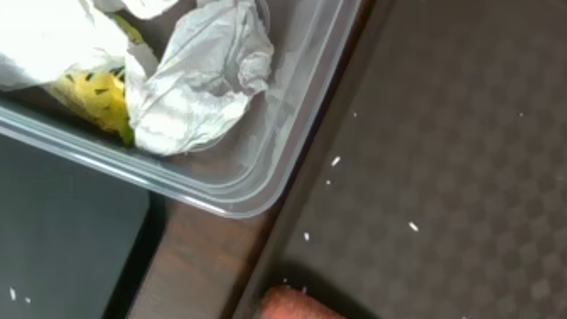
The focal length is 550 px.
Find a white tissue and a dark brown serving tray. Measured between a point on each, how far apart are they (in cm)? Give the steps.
White tissue: at (188, 103), depth ≈ 26.0 cm
Dark brown serving tray: at (540, 181), depth ≈ 33.8 cm
Offset in the image plane ≈ 21.3 cm
Depth offset = 33.8 - 26.0 = 7.8 cm
Straight-line distance = sqrt(offset in the image plane^2 + depth offset^2) = sqrt(21.3^2 + 7.8^2) = 22.7 cm
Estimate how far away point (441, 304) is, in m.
0.331
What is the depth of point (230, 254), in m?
0.313
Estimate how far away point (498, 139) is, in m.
0.332
